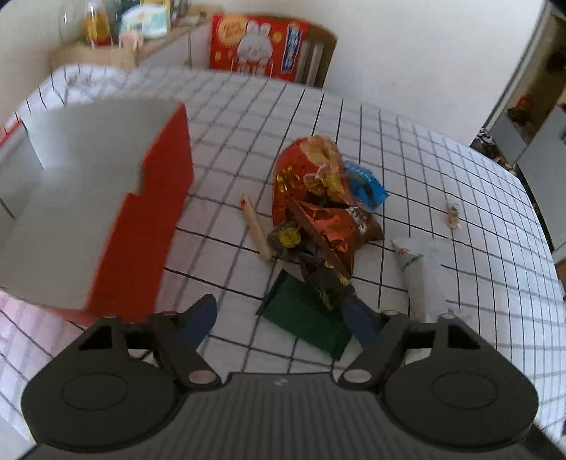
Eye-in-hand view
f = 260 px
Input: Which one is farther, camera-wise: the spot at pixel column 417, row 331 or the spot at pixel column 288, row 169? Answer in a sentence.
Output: The spot at pixel column 288, row 169 is the more distant one.
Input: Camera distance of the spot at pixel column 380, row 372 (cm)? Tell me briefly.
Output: 6 cm.
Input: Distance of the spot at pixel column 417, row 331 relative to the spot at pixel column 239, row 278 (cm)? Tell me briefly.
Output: 19 cm
